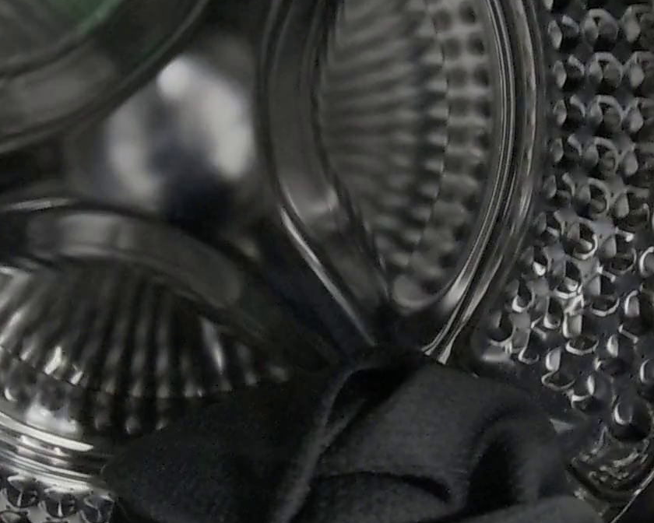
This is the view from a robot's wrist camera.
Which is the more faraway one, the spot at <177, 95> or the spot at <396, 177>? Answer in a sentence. The spot at <396, 177> sits farther back.
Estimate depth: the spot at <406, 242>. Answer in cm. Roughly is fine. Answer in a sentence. It's 29cm away.
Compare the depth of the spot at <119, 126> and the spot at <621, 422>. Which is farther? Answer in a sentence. The spot at <621, 422> is the more distant one.
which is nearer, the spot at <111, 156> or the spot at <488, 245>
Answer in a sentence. The spot at <111, 156> is closest.
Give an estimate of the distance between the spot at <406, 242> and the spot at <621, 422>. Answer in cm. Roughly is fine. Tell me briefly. ~18cm
